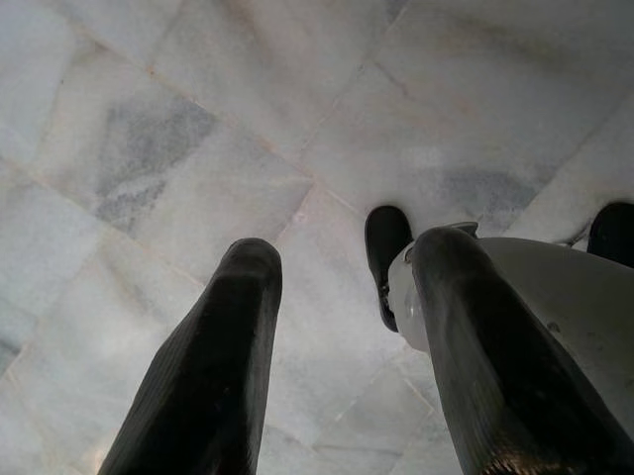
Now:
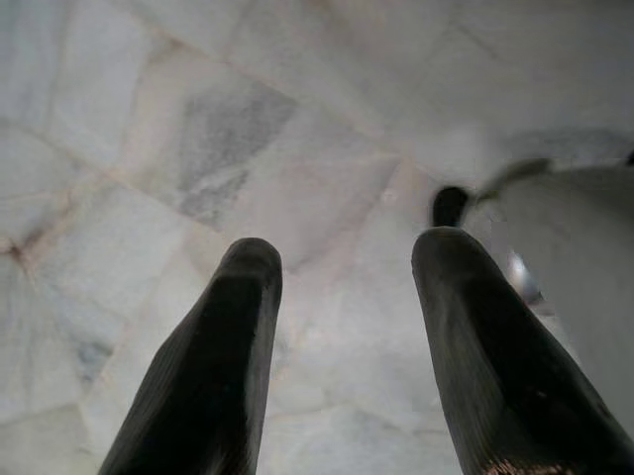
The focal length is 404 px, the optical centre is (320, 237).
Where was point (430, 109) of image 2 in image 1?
[344, 137]
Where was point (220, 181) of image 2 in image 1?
[138, 189]
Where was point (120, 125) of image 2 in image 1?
[39, 123]
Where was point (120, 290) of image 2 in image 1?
[31, 289]
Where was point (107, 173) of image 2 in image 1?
[24, 171]
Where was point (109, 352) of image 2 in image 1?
[16, 351]
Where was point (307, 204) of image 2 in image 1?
[222, 219]
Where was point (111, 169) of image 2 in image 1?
[28, 167]
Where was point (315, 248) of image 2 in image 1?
hidden
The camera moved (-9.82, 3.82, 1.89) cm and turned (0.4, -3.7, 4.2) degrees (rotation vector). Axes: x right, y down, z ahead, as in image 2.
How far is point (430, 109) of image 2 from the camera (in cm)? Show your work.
Same point in image 1: (344, 137)
Lens distortion: small
Corrected for the turn = (344, 137) rotated by (-0.4, 3.7, -4.2) degrees = (363, 137)
Shift in x = 363 - 430 = -67 px
Pixels from centre = 363 - 320 = 43 px
Depth = (focal length · move right - pixels from centre · move ahead) / shift = (404 · (-9.82) - 43 · 1.89) / (-67) = (-3967.28 - 81.27) / (-67) = -4048.55 / (-67) = 60.4 cm
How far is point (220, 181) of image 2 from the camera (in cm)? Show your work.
Same point in image 1: (138, 189)
Lens distortion: small
Corrected for the turn = (138, 189) rotated by (-0.4, 3.7, -4.2) degrees = (166, 205)
Shift in x = 166 - 220 = -54 px
Pixels from centre = 166 - 320 = -154 px
Depth = (focal length · move right - pixels from centre · move ahead) / shift = (404 · (-9.82) - (-154) · 1.89) / (-54) = (-3967.28 - (-291.06)) / (-54) = -3676.22 / (-54) = 68.1 cm
